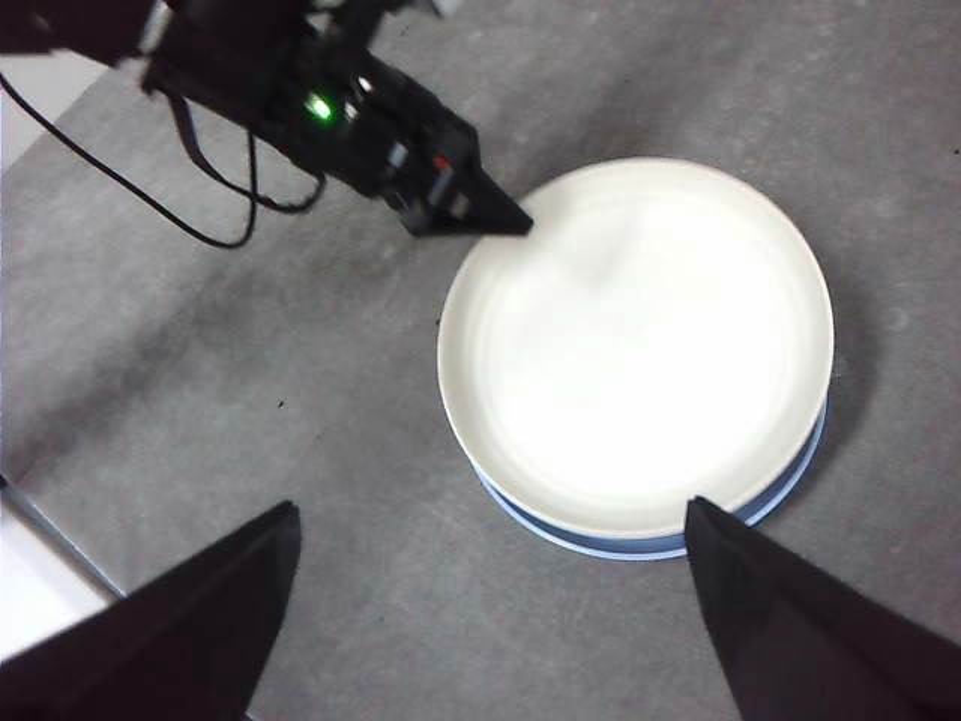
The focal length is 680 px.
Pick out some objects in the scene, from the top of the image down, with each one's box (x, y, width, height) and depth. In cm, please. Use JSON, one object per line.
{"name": "white plate", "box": [438, 159, 395, 379], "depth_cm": 37.6}
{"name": "blue plate", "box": [474, 403, 353, 157], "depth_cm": 33.1}

